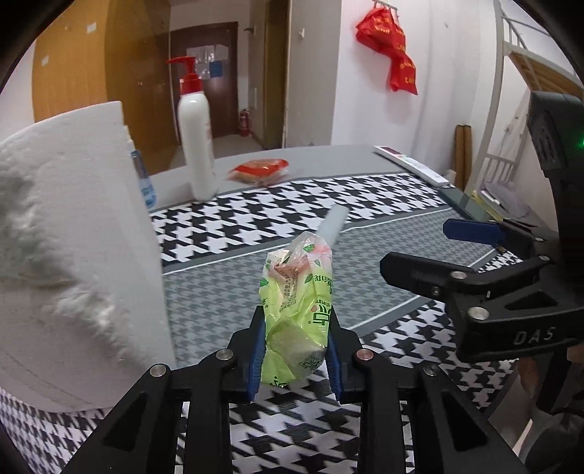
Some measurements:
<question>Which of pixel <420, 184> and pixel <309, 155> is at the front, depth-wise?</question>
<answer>Pixel <420, 184>.</answer>
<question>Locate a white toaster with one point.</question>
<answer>Not in this picture.</answer>
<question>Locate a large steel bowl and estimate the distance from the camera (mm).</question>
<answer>Not in the image.</answer>
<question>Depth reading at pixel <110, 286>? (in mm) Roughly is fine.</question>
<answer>About 73 mm.</answer>
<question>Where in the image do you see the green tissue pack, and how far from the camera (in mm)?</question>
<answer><296, 310>, 104 mm</answer>
